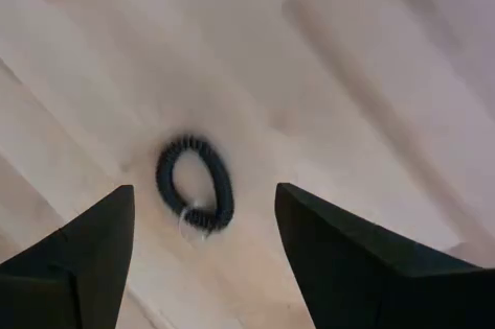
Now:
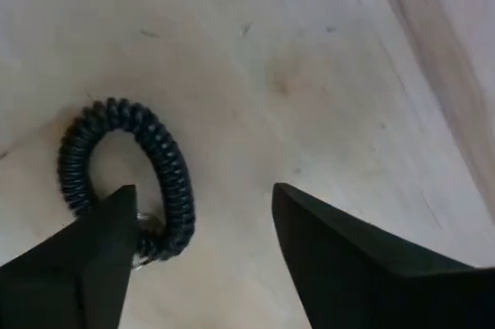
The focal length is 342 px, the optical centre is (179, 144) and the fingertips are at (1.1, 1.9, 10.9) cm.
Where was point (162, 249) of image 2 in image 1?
[215, 222]
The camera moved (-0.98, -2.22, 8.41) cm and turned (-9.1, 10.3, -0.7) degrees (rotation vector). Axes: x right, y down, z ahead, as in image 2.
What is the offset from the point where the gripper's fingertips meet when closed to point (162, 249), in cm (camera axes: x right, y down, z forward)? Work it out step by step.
Match in image 1: (215, 222)
Lens distortion: small
Without the rotation = (215, 222) rotated by (9.1, -10.3, 0.7) degrees = (152, 166)
Shift in y = 166 - 249 = -83 px
Pixels from centre = 166 - 144 = 22 px
Depth = (focal length · move down - pixels from centre · move ahead) / shift = (342 · (-2.22) - 22 · 8.41) / (-83) = (-759.24 - 185.02) / (-83) = -944.26 / (-83) = 11.4 cm
Right of the camera = (x - centre x) · depth / focal length = (162 - 179) · 11.4 / 342 = -0.6 cm
Down from the camera = (y - centre y) · depth / focal length = (249 - 144) · 11.4 / 342 = 3.5 cm
From the fingertips = (right, down, depth) - fingertips = (-0.6, 3.5, 11.4) - (1.1, 1.9, 10.9) = (-1.7, 1.6, 0.5) cm
Would the fingertips close on that exact spot? maybe
